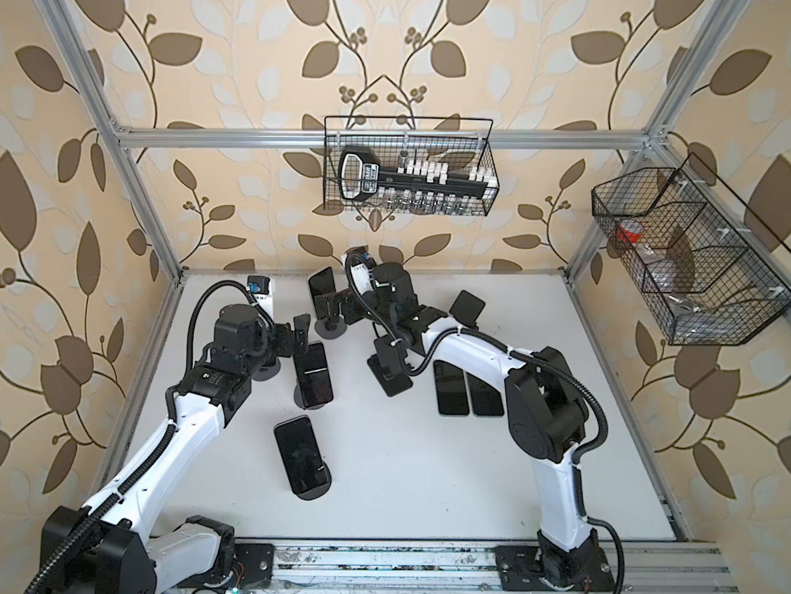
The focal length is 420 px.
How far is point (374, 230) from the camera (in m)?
1.16
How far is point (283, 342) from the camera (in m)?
0.72
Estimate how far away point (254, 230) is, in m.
1.16
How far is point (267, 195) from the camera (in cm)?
107.2
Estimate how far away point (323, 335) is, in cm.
109.4
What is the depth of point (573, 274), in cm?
123.1
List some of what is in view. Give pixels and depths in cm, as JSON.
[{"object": "black tool with vials", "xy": [417, 184], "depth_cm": 85.6}]
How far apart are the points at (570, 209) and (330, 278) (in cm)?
65.9
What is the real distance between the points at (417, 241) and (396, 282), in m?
0.51
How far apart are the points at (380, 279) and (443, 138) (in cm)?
41.2
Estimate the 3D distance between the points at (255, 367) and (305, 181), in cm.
56.3
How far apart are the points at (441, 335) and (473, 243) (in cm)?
61.8
